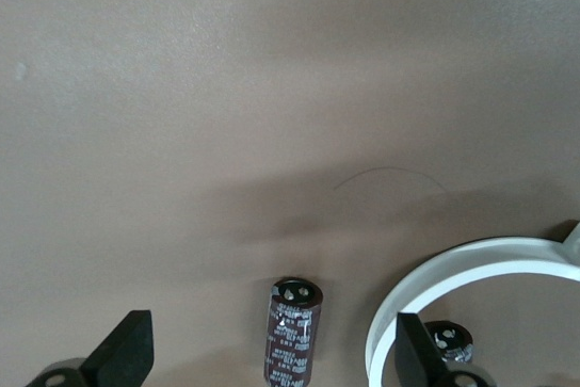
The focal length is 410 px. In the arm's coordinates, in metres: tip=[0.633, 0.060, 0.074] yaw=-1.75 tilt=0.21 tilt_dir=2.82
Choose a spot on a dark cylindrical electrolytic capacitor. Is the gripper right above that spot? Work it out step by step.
Dark cylindrical electrolytic capacitor: pixel (294, 296)
Spot straight below the gripper: (286, 245)
Error right in the image ~ 0.006 m
Error up in the image ~ -0.023 m
Image right, in the arm's axes = (cos(yaw), sin(yaw)) = (cos(-1.75), sin(-1.75)) = (-0.178, -0.984)
Image up, in the arm's axes = (-sin(yaw), cos(yaw)) = (0.984, -0.178)
Move = error right * image right + error up * image up = 0.006 * (-0.178, -0.984) + (-0.023) * (0.984, -0.178) = (-0.024, -0.002) m
Target = tip + move = (0.633, 0.060) + (-0.024, -0.002) = (0.609, 0.058) m
Length of the move = sqrt((-0.024)**2 + (-0.002)**2) = 0.024 m
Lined up (within 0.02 m)? 0.024 >= 0.02, so no
